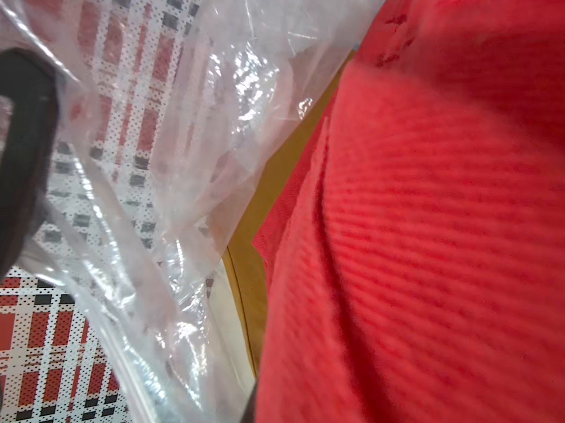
distance from camera to point (149, 23) in millimetres? Answer in JSON.
Answer:
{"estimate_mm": 372}
How far from the camera would you say point (143, 18) is in millimetres? Answer in JSON.
Answer:
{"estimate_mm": 369}
camera to point (39, 371) distance pls
I need it in millimetres. Answer in JSON.
Answer:
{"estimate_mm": 586}
Quick one: depth of point (18, 316) in millimetres? Answer in JSON.
Answer:
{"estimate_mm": 544}
I want to know how far point (11, 380) is from the camera. I need it in millimetres. Answer in JSON.
Answer:
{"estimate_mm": 568}
Estimate the camera's range to point (91, 351). I need it in millimetres. Answer in JSON.
Answer:
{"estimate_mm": 619}
Length of the straight line joining point (149, 23) and point (56, 399) in millimetres? Answer in JSON.
Answer:
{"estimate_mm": 646}
How far into the scene is point (56, 399), counting from the camera in millimetres? Answer in JSON.
Answer:
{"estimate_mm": 615}
